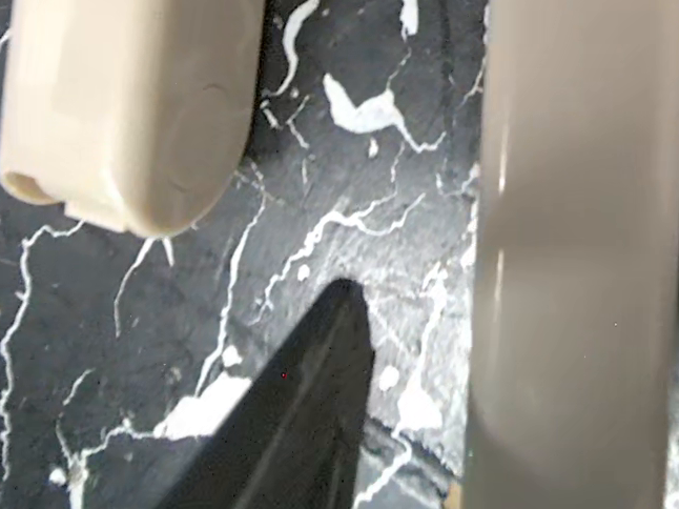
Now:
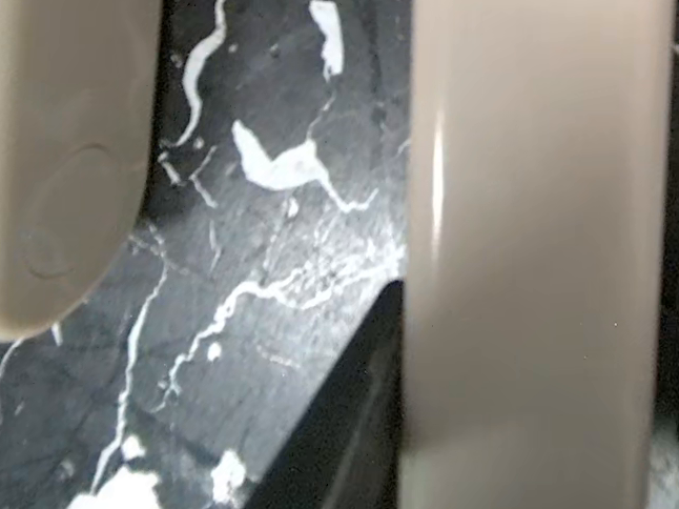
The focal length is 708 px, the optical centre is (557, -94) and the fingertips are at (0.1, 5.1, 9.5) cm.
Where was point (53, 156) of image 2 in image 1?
[186, 89]
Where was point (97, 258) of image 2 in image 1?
[211, 184]
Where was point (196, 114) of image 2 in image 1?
[293, 68]
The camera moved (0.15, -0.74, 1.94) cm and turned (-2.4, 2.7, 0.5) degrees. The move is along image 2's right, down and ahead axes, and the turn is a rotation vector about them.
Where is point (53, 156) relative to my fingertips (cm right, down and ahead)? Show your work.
Match in image 1: (186, 89)
Lens distortion: small
Corrected for the turn = (186, 89) rotated by (2.4, -2.7, -0.5) degrees = (148, 65)
Parallax in x = 148 − 53 = 95 px
Pixels from centre = 148 − 557 = -409 px
Depth = (focal length × move right − pixels from centre × move ahead) ÷ parallax = (708 × 0.15 − (-409) × 1.94) ÷ 95 = (106.2 − (-793.46)) ÷ 95 = 899.66 ÷ 95 = 9.5 cm
Right of the camera ≈ -6.7 cm
Down from the camera ≈ 3.1 cm
Offset = (right, down, depth) − fingertips = (-6.7, 3.1, 9.5) − (0.1, 5.1, 9.5) = (-6.8, -2.0, 0.0) cm
Would closing now pinch that exact spot? no
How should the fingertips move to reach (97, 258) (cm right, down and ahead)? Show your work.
Match in image 1: (211, 184)
Lens distortion: small
Corrected for the turn = (211, 184) rotated by (2.4, -2.7, -0.5) degrees = (177, 160)
Parallax in y = 160 − 258 = -98 px
Pixels from centre = 160 − (-94) = 254 px
Depth = (focal length × move down − pixels from centre × move ahead) ÷ parallax = (708 × (-0.74) − 254 × 1.94) ÷ (-98) = (-523.92 − 492.76) ÷ (-98) = -1016.68 ÷ (-98) = 10.4 cm
Right of the camera ≈ -6.8 cm
Down from the camera ≈ 4.8 cm
Offset = (right, down, depth) − fingertips = (-6.8, 4.8, 10.4) − (0.1, 5.1, 9.5) = (-6.9, -0.3, 0.9) cm
Would closing now pinch that exact spot? no
